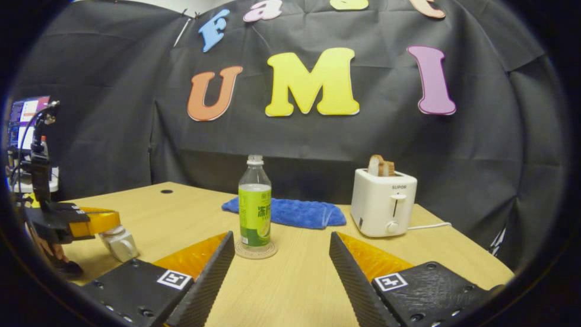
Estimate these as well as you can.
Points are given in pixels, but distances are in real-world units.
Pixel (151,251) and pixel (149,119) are one thousand ninety-seven millimetres apart.
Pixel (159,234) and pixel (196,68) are one thousand forty-four millimetres apart.
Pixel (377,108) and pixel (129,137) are one thousand three hundred thirty-four millimetres apart.
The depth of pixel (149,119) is nine hundred eighty-one millimetres.
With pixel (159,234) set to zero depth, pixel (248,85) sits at four hundred ten millimetres.
